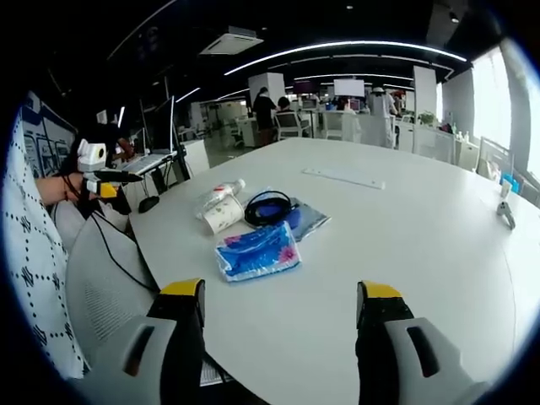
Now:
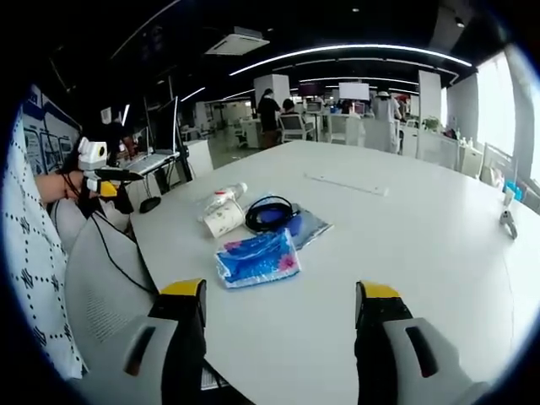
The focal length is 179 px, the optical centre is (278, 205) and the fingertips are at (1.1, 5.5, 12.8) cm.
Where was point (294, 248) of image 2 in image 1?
[294, 240]
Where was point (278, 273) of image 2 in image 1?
[279, 265]
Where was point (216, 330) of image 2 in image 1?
[217, 323]
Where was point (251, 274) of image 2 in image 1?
[251, 267]
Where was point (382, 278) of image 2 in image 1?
[382, 274]
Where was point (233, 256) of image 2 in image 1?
[233, 250]
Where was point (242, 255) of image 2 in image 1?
[242, 248]
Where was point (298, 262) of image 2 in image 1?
[298, 254]
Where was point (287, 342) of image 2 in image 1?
[289, 333]
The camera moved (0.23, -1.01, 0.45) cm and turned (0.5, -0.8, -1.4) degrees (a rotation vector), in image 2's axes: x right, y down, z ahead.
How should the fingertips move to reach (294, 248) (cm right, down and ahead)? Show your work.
Same point in image 1: (294, 240)
Lens distortion: small
Without the rotation = (294, 240) rotated by (-0.5, 0.8, 1.4) degrees = (296, 242)
Parallax in y = 242 - 248 = -6 px, too small to triangulate
Depth by eye ≈ 29.6 cm
Right of the camera = (x - centre x) * depth / focal length = (294 - 278) * 29.6 / 179 = 2.6 cm
Down from the camera = (y - centre y) * depth / focal length = (248 - 205) * 29.6 / 179 = 7.1 cm
From the fingertips = (right, down, depth) - fingertips = (2.6, 7.1, 29.6) - (1.1, 5.5, 12.8) = (1.5, 1.6, 16.8) cm
Would the fingertips close on that exact spot? no
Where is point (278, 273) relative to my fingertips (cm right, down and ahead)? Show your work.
Same point in image 1: (279, 265)
Lens distortion: small
Without the rotation = (279, 265) rotated by (-0.5, 0.8, 1.4) degrees = (280, 267)
Parallax in y = 267 - 273 = -6 px, too small to triangulate
Depth by eye ≈ 28.1 cm
Right of the camera ≈ 0.1 cm
Down from the camera ≈ 11.3 cm
From the fingertips = (right, down, depth) - fingertips = (0.1, 11.3, 28.1) - (1.1, 5.5, 12.8) = (-1.0, 5.8, 15.3) cm
Would the fingertips close on that exact spot? no
